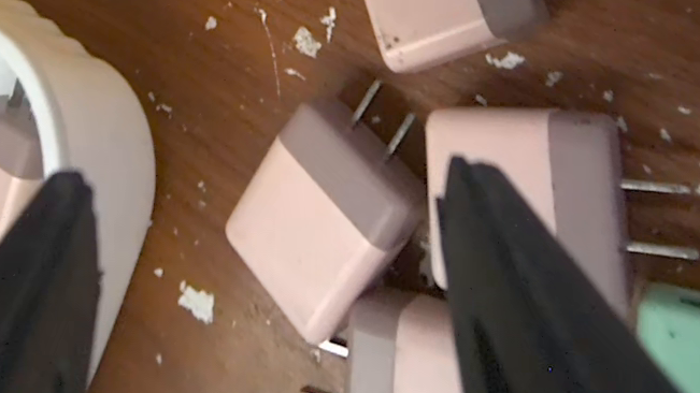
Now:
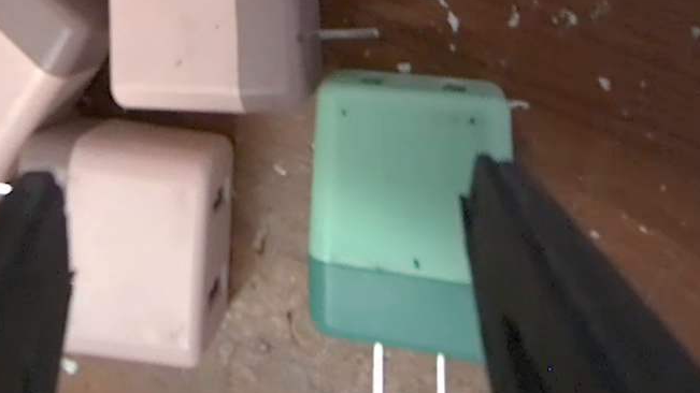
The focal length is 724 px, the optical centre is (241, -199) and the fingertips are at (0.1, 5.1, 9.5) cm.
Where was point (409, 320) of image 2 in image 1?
out of view
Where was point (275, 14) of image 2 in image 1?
[593, 222]
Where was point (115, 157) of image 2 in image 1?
[437, 336]
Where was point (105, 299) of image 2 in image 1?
out of view
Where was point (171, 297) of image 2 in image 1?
out of view
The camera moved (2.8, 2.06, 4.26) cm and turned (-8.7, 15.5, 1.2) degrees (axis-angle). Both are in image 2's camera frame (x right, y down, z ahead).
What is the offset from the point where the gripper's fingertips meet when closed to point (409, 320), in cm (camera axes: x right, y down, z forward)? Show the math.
Match in image 1: out of view, so can't triangulate
Depth by eye: about 14.7 cm
Right of the camera: about 3.4 cm
Down from the camera: about 9.9 cm
From the fingertips = (right, down, depth) - fingertips = (3.4, 9.9, 14.7) - (0.1, 5.1, 9.5) = (3.3, 4.8, 5.2) cm
Between the fingers? no
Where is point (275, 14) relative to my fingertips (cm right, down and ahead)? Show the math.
Match in image 1: (593, 222)
Lens distortion: small
Corrected for the turn = (593, 222) rotated by (8.7, -15.5, -1.2) degrees = (365, 54)
Shift in x = 365 - 275 = 90 px
Pixels from centre = 365 - 241 = 124 px
Depth = (focal length * move right - pixels from centre * move ahead) / shift = (724 * 2.8 - 124 * 4.26) / 90 = (2027.2 - 528.24) / 90 = 1498.96 / 90 = 16.7 cm
Right of the camera: about 0.8 cm
Down from the camera: about 4.6 cm
From the fingertips = (right, down, depth) - fingertips = (0.8, 4.6, 16.7) - (0.1, 5.1, 9.5) = (0.7, -0.5, 7.2) cm
Between the fingers? no
